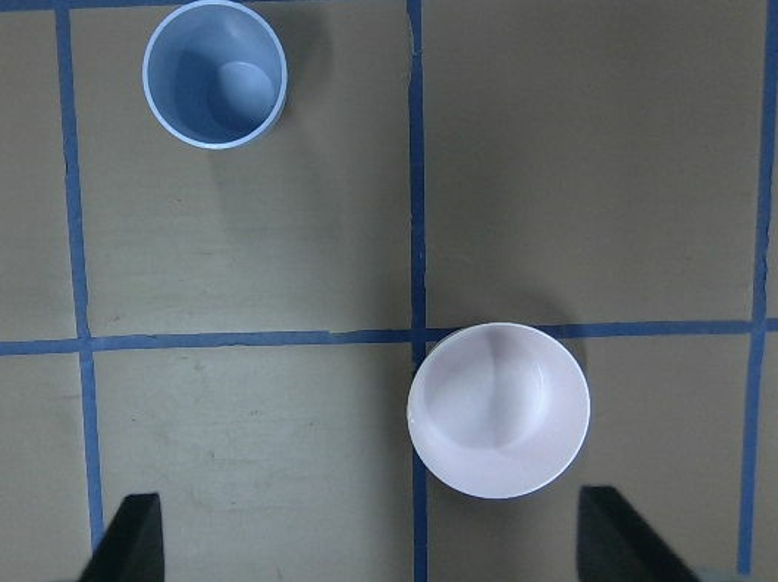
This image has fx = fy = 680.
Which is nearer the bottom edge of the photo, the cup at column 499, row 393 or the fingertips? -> the fingertips
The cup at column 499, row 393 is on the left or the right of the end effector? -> right
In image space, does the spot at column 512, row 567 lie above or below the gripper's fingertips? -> below
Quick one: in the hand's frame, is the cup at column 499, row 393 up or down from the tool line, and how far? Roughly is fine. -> down: 0.07 metres
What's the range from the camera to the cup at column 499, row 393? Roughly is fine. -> ~0.49 metres
